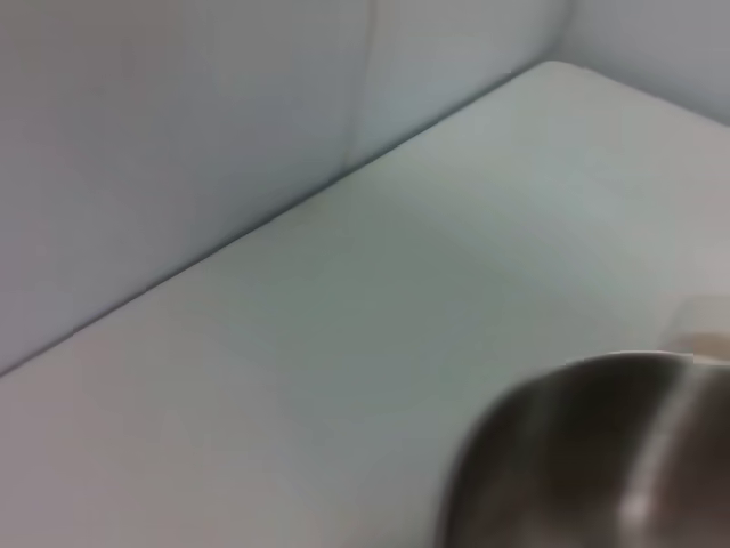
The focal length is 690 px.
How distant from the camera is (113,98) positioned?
0.326 m

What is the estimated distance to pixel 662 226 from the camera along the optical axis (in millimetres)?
555

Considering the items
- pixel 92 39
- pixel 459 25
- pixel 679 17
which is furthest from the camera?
pixel 679 17

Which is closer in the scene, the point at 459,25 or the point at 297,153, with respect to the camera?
the point at 297,153

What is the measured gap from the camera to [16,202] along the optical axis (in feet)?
1.028

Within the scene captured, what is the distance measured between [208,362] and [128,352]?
0.142 ft

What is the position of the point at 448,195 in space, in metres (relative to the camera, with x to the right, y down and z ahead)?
(0.071, -0.064, 0.543)

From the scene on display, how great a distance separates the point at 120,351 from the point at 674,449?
28.0 cm

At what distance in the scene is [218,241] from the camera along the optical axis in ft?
1.494

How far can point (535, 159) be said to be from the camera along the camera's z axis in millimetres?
608

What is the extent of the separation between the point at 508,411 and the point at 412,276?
195mm

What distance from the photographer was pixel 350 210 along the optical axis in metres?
0.509

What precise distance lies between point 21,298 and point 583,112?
55.0cm

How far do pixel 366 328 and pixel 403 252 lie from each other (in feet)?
0.268

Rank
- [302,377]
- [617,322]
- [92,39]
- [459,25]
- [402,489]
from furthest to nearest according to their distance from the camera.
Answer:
1. [459,25]
2. [617,322]
3. [302,377]
4. [402,489]
5. [92,39]

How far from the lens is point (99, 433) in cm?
34.1

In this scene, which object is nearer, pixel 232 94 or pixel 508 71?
pixel 232 94

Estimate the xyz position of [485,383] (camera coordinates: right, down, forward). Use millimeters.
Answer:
(74, 61, 400)

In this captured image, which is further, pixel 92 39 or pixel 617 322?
pixel 617 322

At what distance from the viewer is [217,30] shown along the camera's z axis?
1.165 feet

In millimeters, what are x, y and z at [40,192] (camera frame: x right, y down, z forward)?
(-145, -39, 321)

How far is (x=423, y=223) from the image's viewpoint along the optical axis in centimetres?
51.1

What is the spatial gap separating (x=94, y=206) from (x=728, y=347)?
39.4 cm
